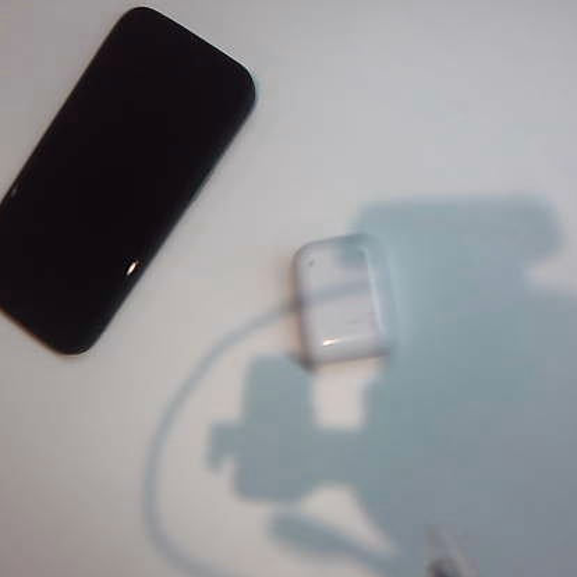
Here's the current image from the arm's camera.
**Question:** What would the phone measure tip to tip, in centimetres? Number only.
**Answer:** 16

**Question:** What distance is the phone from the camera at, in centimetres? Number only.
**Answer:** 31

